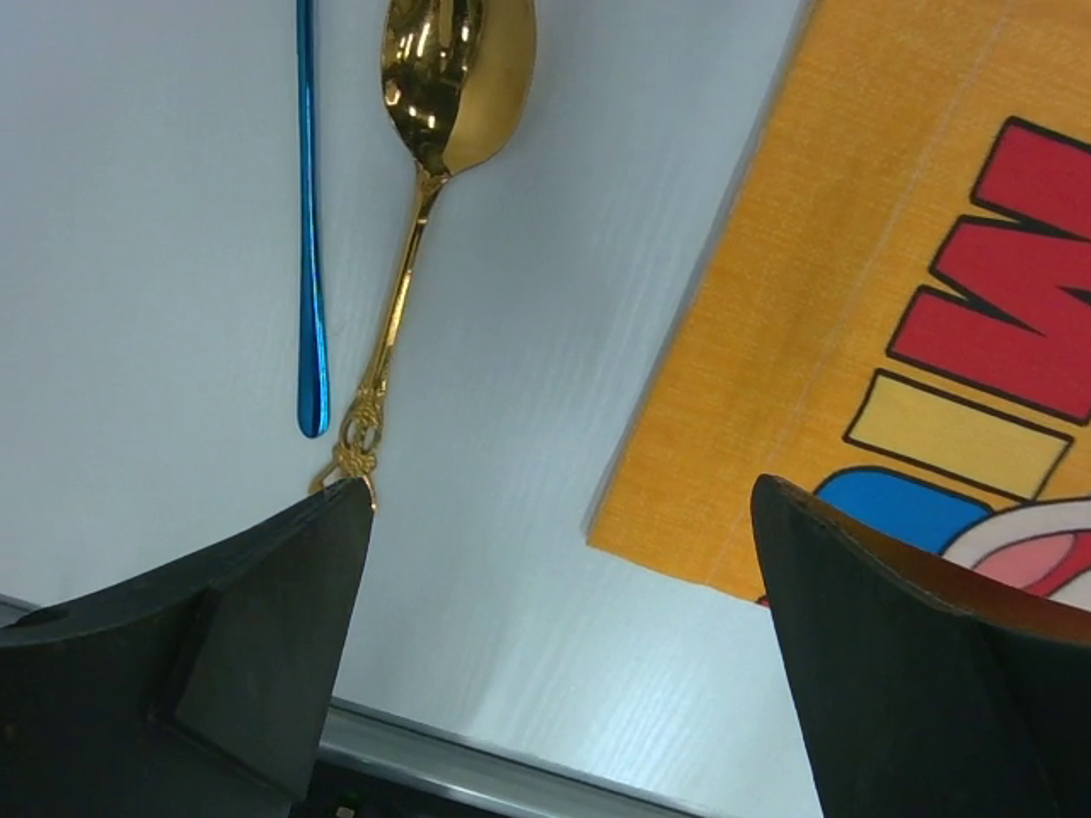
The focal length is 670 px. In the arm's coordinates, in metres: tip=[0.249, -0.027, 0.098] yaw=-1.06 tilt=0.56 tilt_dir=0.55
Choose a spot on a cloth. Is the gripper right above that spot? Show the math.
Cloth: pixel (921, 256)
Spot straight below the gripper: (566, 392)
Error right in the image ~ 0.109 m
Error up in the image ~ 0.045 m
Image right, in the arm's axes = (cos(yaw), sin(yaw)) = (cos(-1.06), sin(-1.06)) = (0.489, -0.872)
Image up, in the arm's axes = (-sin(yaw), cos(yaw)) = (0.872, 0.489)
Move = error right * image right + error up * image up = 0.109 * (0.489, -0.872) + 0.045 * (0.872, 0.489) = (0.093, -0.073) m
Goal = tip + move = (0.249, -0.027) + (0.093, -0.073) = (0.342, -0.100) m
Length of the move = sqrt(0.093**2 + (-0.073)**2) = 0.118 m
Lined up (within 0.02 m)? 0.118 >= 0.02, so no
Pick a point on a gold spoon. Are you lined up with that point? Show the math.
Gold spoon: pixel (427, 171)
Spot straight below the gripper: (566, 392)
Error right in the image ~ -0.042 m
Error up in the image ~ 0.072 m
Image right, in the arm's axes = (cos(yaw), sin(yaw)) = (cos(-1.06), sin(-1.06)) = (0.489, -0.872)
Image up, in the arm's axes = (-sin(yaw), cos(yaw)) = (0.872, 0.489)
Move = error right * image right + error up * image up = -0.042 * (0.489, -0.872) + 0.072 * (0.872, 0.489) = (0.042, 0.072) m
Goal = tip + move = (0.249, -0.027) + (0.042, 0.072) = (0.291, 0.045) m
Length of the move = sqrt(0.042**2 + 0.072**2) = 0.083 m
Lined up (within 0.02 m)? 0.083 >= 0.02, so no
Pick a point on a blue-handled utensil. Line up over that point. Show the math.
Blue-handled utensil: pixel (309, 205)
Spot straight below the gripper: (566, 392)
Error right in the image ~ -0.081 m
Error up in the image ~ 0.062 m
Image right, in the arm's axes = (cos(yaw), sin(yaw)) = (cos(-1.06), sin(-1.06)) = (0.489, -0.872)
Image up, in the arm's axes = (-sin(yaw), cos(yaw)) = (0.872, 0.489)
Move = error right * image right + error up * image up = -0.081 * (0.489, -0.872) + 0.062 * (0.872, 0.489) = (0.014, 0.101) m
Goal = tip + move = (0.249, -0.027) + (0.014, 0.101) = (0.263, 0.074) m
Length of the move = sqrt(0.014**2 + 0.101**2) = 0.102 m
Lined up before moving (within 0.02 m)? 0.102 >= 0.02, so no
